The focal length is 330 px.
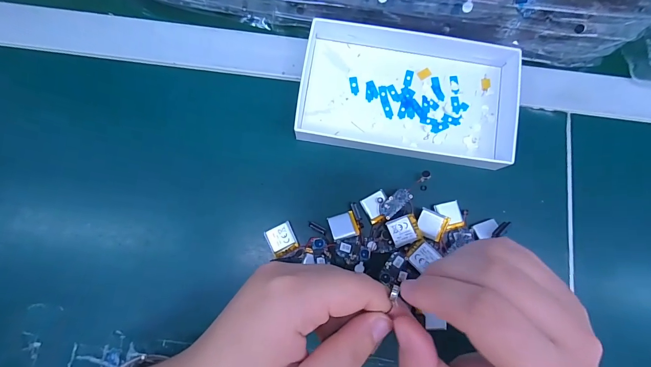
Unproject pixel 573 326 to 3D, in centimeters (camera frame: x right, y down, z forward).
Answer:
(10.1, 5.8, 13.3)

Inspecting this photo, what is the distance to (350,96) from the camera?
0.29 meters

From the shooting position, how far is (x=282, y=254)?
0.26 meters

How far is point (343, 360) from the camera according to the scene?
0.15 metres

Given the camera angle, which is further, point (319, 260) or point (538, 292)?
point (319, 260)

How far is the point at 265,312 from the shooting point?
0.14 meters

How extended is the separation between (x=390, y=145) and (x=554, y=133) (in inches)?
5.87

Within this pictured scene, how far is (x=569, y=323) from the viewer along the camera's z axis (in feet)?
0.44

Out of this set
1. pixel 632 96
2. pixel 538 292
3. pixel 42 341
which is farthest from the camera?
pixel 632 96

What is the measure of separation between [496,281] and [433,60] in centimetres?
21.5

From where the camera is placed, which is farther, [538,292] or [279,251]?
[279,251]

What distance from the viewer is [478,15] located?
263 mm

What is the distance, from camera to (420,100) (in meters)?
0.29

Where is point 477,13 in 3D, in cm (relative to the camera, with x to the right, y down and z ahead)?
(12.2, -13.6, 26.2)

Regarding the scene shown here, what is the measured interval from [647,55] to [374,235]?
0.29m

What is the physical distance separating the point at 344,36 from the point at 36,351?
0.35m

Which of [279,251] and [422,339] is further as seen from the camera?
[279,251]

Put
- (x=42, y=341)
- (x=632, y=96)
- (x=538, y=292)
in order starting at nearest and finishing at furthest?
(x=538, y=292)
(x=42, y=341)
(x=632, y=96)

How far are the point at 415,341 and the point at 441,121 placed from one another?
193 mm

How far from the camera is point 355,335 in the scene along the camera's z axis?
154 mm

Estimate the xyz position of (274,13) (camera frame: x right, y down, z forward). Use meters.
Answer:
(-0.045, -0.150, 0.288)

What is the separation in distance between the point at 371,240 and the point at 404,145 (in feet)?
0.28

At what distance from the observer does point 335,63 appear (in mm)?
290
